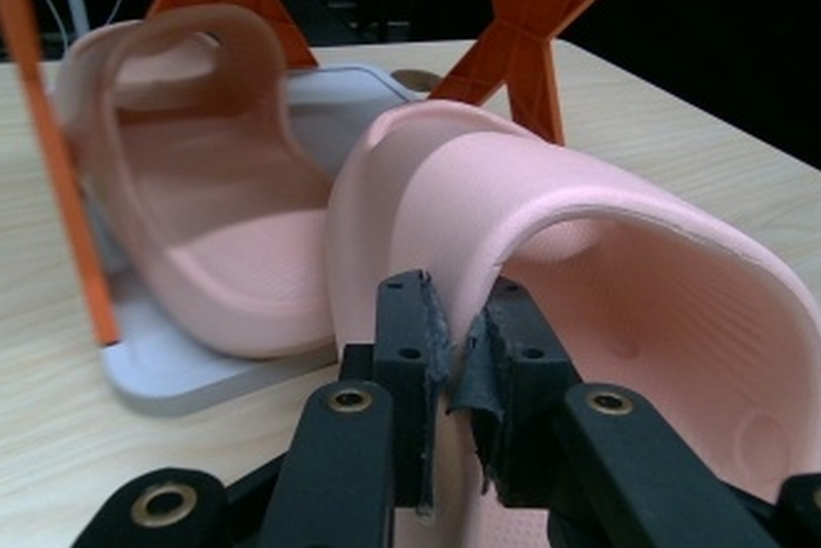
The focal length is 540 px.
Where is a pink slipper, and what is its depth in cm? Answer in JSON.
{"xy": [207, 185], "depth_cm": 22.5}
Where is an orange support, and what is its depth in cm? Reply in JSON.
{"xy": [506, 61], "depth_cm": 30.6}
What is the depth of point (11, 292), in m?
0.219
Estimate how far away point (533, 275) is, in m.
0.198
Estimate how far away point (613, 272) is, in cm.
18.0
